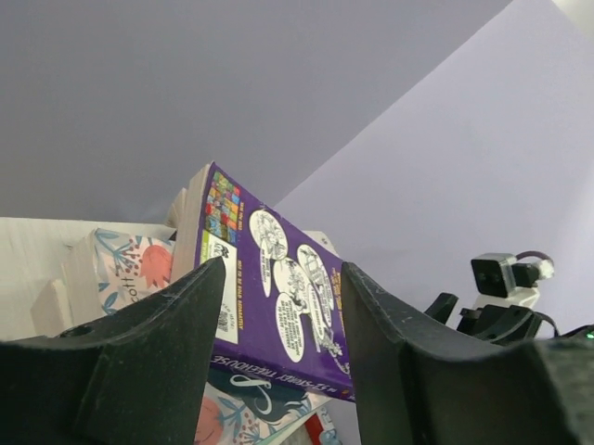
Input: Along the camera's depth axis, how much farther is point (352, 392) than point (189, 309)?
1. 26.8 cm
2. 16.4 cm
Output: 2
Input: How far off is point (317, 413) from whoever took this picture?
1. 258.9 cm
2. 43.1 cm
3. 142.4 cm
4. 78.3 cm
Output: 4
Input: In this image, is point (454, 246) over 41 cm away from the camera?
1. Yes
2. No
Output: 1
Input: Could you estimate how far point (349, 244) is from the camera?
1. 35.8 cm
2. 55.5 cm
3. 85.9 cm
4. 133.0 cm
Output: 3
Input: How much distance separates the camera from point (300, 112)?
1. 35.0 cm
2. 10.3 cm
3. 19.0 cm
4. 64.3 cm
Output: 4
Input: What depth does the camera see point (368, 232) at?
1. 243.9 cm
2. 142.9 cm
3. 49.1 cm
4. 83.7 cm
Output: 4
